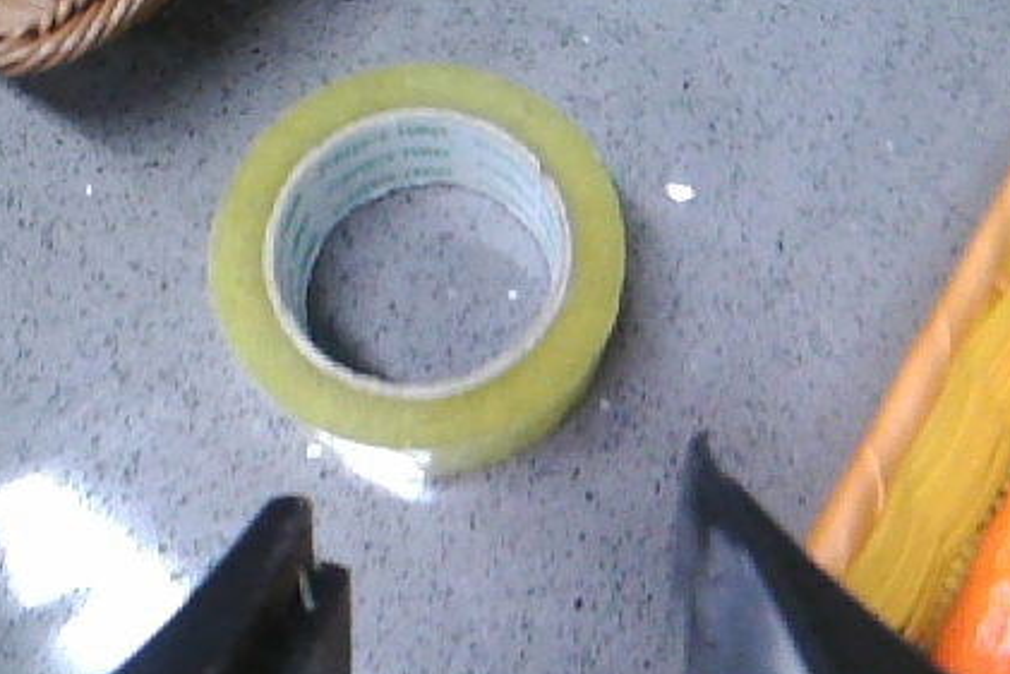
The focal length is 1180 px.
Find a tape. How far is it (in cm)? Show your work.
Position in the image: (406, 125)
Edges: (229, 189), (609, 330)
Size in the image = √((609 - 229)² + (330 - 189)²) = 405 px
Physical size ≈ 10.9 cm
Depth = focal length · physical size / size in the image = 1180 · 10.9 / 405 = 31.8 cm
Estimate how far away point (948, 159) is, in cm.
37.1
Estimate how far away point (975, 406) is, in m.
0.303
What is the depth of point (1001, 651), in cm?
29.2
